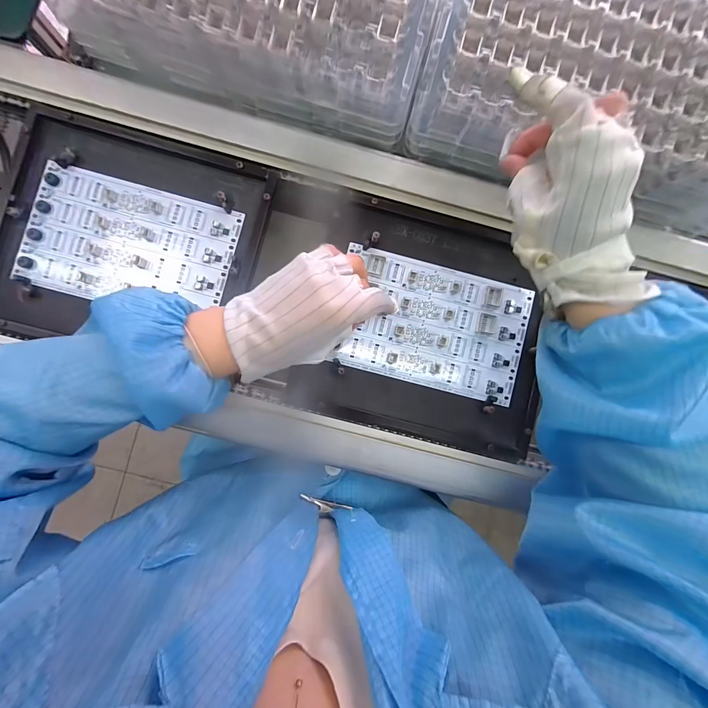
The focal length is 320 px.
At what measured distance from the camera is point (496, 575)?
25.0cm

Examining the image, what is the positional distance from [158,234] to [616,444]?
46.0 centimetres

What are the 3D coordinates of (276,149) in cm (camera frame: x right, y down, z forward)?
(-8.4, -22.2, 34.7)

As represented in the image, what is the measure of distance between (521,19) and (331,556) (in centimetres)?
49.3

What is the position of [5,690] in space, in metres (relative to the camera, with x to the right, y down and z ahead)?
(-0.147, 0.142, 0.135)

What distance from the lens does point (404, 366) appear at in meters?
0.35

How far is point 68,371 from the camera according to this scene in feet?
0.70

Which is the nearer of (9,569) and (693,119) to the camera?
(9,569)

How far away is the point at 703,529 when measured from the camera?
0.667 feet

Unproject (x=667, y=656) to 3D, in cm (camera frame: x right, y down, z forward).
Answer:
(17.0, 16.4, 17.4)

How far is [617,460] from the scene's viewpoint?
24.2 centimetres

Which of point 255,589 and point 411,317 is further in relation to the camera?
point 411,317

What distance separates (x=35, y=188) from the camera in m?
0.34

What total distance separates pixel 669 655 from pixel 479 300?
287 millimetres

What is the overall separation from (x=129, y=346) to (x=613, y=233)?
321mm

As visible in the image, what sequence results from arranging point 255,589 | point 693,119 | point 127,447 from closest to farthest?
point 255,589 → point 693,119 → point 127,447

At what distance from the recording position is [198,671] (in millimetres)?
162

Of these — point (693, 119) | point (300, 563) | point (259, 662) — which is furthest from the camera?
point (693, 119)

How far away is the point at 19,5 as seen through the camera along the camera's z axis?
36.3cm

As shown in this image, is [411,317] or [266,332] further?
[411,317]

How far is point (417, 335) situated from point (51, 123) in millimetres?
448

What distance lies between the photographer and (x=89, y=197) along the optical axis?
34.1 cm

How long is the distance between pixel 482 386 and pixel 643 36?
355mm
